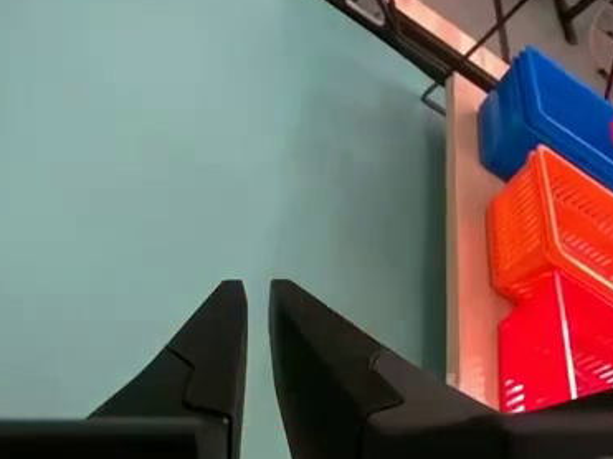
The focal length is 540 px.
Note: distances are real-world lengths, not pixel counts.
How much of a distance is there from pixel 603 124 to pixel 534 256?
0.258 metres

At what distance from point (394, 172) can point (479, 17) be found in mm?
3301

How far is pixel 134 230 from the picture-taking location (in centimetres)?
31.8

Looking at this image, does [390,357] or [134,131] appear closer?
[390,357]

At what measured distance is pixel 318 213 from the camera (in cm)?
42.2

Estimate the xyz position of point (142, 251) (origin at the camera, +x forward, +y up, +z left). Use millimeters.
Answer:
(314, -14, 98)

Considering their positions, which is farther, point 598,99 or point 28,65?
point 598,99

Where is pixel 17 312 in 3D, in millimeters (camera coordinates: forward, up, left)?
(254, -43, 146)

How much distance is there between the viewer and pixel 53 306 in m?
0.267

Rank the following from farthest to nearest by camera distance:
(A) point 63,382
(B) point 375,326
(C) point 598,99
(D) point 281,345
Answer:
(C) point 598,99 → (B) point 375,326 → (A) point 63,382 → (D) point 281,345

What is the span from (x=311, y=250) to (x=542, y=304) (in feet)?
0.490

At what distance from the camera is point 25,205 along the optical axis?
0.932 feet

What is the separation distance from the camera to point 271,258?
37.1cm

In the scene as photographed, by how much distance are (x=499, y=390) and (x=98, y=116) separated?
12.32 inches

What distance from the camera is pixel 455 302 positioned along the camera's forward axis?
1.288ft

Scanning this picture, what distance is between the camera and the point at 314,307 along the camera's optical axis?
0.302 ft

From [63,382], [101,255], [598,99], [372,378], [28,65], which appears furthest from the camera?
[598,99]

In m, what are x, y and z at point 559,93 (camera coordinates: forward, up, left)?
(0.552, 0.129, -0.236)

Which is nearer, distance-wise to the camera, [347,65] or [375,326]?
[375,326]

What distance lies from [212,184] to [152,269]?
8.7 cm

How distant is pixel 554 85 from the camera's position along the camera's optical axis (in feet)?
1.788

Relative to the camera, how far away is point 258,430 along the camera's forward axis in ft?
0.985

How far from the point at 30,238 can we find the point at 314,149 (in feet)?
0.827
